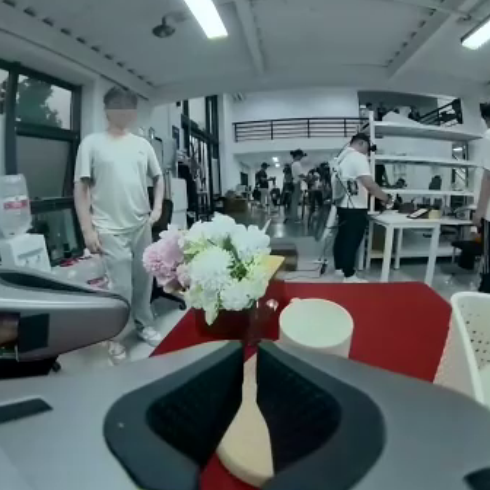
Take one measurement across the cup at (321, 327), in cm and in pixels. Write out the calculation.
True size ≈ 7.8 cm
Edges: (278, 324), (351, 330)
Size in pixels = √((351 − 278)² + (330 − 324)²) = 73 px
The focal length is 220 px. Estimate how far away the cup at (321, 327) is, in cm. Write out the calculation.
Distance from the camera = focal length × true size / size in pixels = 220 × 7.8 / 73 = 23.5 cm
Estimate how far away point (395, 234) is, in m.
2.474
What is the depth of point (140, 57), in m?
2.232
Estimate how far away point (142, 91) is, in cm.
290.9
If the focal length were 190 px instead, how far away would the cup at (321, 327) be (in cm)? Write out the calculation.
Distance from the camera = focal length × true size / size in pixels = 190 × 7.8 / 73 = 20.3 cm
